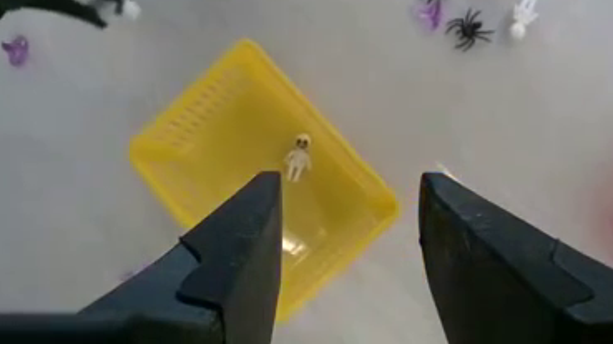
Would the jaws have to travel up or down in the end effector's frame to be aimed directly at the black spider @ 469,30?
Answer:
down
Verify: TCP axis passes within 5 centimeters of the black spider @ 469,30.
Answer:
no
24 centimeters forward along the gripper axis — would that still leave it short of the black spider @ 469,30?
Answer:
yes
